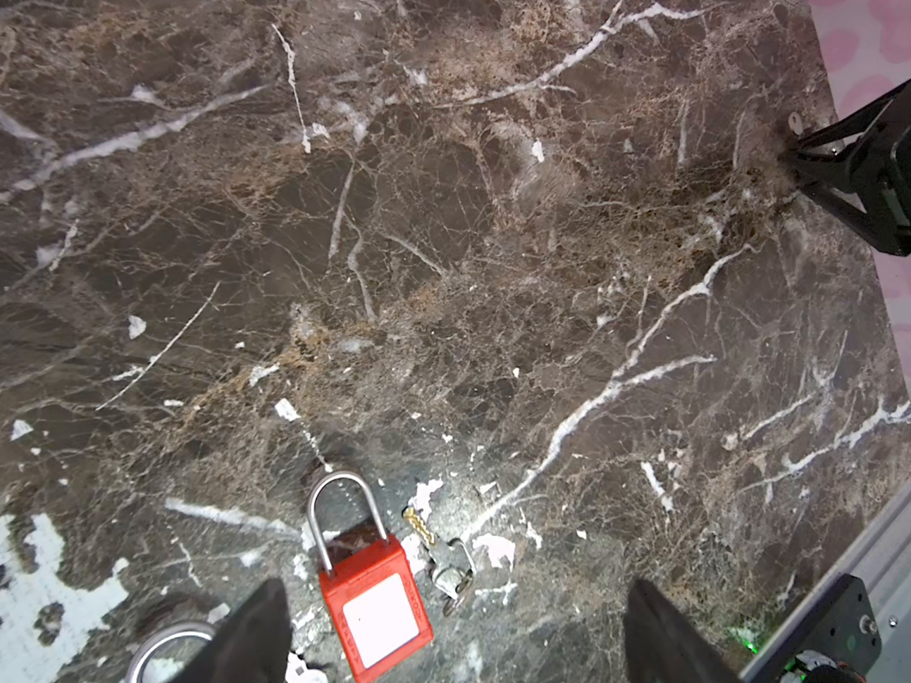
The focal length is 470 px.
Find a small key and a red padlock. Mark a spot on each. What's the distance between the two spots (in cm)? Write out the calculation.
Small key: pixel (304, 681), depth: about 21.7 cm
Red padlock: pixel (369, 593), depth: about 21.1 cm
Gap across the image: about 5.1 cm
Depth gap = 21.7 - 21.1 = 0.6 cm
Distance = sqrt(gap across the image^2 + depth gap^2) = sqrt(5.1^2 + 0.6^2) = 5.1 cm
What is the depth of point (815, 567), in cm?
36.9
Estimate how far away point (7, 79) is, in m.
0.18
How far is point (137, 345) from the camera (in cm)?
19.5
